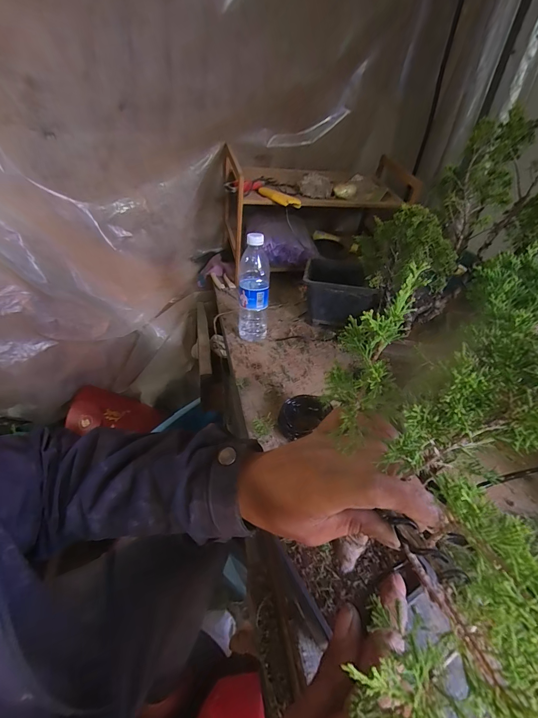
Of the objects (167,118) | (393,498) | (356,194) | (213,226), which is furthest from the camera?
(213,226)

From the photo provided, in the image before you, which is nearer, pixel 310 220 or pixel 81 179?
pixel 81 179

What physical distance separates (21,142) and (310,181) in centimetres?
65.3

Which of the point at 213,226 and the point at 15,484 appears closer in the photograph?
the point at 15,484

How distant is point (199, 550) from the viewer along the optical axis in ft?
1.610

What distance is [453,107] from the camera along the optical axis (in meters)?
0.946

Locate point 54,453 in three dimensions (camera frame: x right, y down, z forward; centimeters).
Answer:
(-20.2, 8.9, 30.6)

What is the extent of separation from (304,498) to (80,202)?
83.2cm

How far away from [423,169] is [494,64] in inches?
10.43

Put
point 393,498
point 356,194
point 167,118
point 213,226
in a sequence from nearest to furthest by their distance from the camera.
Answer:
point 393,498
point 167,118
point 356,194
point 213,226

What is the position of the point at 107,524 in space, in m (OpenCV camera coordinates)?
(-0.143, 0.147, 0.288)

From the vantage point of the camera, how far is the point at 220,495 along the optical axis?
9.94 inches

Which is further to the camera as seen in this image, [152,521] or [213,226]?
[213,226]

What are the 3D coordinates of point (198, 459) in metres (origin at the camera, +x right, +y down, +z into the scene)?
(-0.058, 0.083, 0.269)

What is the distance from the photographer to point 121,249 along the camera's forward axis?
33.84 inches

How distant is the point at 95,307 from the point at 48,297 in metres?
0.097

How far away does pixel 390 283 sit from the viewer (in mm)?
626

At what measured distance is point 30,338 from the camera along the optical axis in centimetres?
82.7

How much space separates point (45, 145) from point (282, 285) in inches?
24.20

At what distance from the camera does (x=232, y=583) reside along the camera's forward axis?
30.96 inches

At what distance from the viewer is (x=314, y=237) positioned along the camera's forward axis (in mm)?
1043

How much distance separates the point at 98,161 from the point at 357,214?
769mm

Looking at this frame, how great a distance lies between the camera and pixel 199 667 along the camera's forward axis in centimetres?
74.3
